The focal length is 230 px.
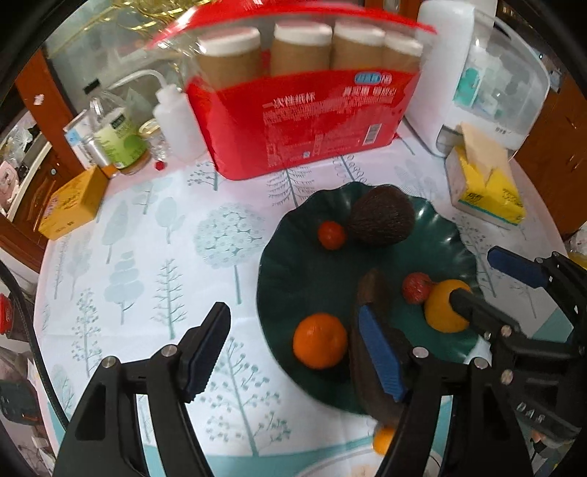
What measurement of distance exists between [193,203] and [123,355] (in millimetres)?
216

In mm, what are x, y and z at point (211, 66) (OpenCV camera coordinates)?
(-67, -152, 134)

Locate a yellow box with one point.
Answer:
(71, 206)

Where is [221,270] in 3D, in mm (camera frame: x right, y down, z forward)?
(-75, 23, 233)

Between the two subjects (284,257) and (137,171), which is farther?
(137,171)

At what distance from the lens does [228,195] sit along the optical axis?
279 mm

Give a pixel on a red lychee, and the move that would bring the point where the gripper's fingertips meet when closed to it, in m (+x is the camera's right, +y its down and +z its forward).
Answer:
(416,288), offset (0.116, 0.002, 0.053)

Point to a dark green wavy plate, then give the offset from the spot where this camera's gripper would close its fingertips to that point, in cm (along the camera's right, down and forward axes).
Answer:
[305,264], offset (1.3, -1.9, 9.1)

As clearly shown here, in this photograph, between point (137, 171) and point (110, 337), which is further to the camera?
point (137, 171)

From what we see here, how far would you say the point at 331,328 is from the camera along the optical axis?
0.541 ft

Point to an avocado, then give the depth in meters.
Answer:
(382, 220), 0.198 meters

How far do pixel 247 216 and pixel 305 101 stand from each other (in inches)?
5.78

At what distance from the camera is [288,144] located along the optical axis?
246 mm

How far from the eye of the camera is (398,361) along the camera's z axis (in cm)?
7.0

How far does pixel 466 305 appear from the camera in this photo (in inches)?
4.07

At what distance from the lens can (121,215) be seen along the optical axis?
279 mm

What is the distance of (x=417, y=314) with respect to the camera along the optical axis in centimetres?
19.6

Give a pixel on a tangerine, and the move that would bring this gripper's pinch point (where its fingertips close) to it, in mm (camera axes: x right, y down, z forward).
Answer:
[319,340], offset (21, 35, 30)

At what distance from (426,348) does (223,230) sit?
25.7 centimetres

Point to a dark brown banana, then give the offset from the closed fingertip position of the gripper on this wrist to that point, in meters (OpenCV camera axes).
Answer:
(374, 294), offset (0.070, 0.003, 0.048)

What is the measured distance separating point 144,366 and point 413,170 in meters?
0.370

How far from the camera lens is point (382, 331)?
0.090 m

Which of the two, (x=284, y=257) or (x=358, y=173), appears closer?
(x=284, y=257)
